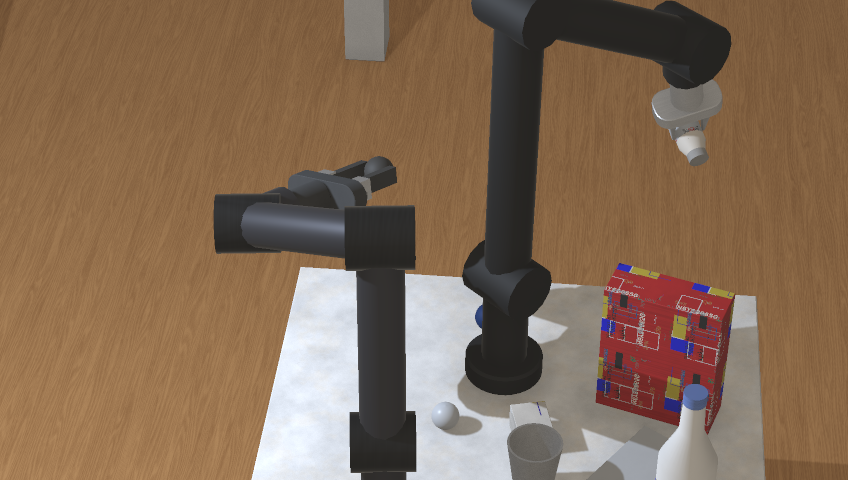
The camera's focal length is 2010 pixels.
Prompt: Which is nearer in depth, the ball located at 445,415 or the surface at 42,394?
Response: the ball located at 445,415

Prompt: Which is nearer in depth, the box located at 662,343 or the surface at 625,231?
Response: the box located at 662,343

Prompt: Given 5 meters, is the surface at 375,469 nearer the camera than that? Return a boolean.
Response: true

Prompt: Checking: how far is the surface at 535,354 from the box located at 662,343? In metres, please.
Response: about 0.22 meters

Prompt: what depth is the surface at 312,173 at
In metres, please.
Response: about 2.80 meters

